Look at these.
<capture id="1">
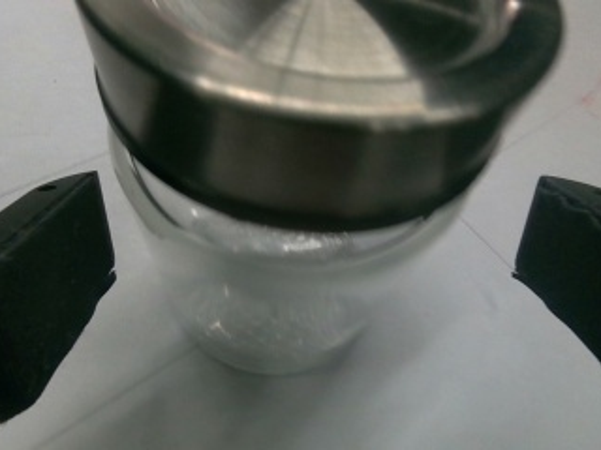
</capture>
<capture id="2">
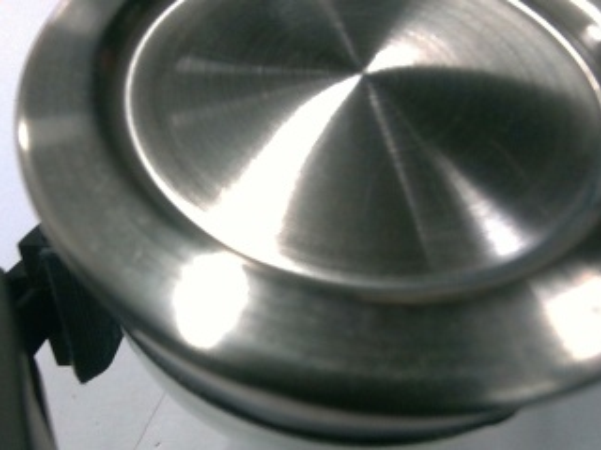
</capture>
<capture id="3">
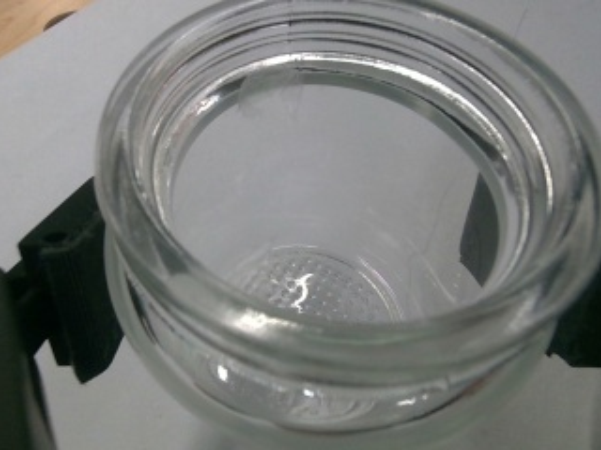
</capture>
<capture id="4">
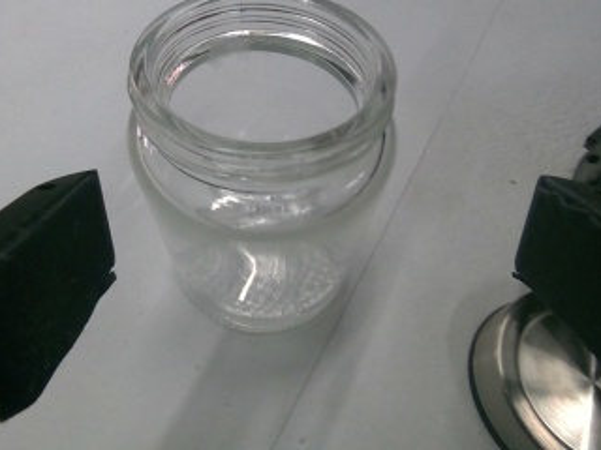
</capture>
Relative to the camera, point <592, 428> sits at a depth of 13.8 cm.
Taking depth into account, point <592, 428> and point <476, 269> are 7.1 cm apart.
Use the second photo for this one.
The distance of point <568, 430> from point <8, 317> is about 22.8 cm.
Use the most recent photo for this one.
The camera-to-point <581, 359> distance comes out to 15.1 cm.
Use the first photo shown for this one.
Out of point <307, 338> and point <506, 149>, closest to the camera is point <307, 338>.
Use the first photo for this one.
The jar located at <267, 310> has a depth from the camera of 13.7 cm.
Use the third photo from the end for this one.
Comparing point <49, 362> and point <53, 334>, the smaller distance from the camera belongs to point <53, 334>.
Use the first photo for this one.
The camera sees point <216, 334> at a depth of 13.6 cm.
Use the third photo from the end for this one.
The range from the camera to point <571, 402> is 19.7 cm.
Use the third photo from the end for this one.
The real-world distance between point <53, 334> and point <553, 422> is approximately 21.4 cm.
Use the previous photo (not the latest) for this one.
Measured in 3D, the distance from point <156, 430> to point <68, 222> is 10.8 cm.
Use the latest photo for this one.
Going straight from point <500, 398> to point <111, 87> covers 24.2 cm.
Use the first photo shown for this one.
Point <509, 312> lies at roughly 15.4 cm from the camera.
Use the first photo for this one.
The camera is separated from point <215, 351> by 13.3 cm.
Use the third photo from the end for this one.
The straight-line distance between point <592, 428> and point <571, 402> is 1.3 cm.
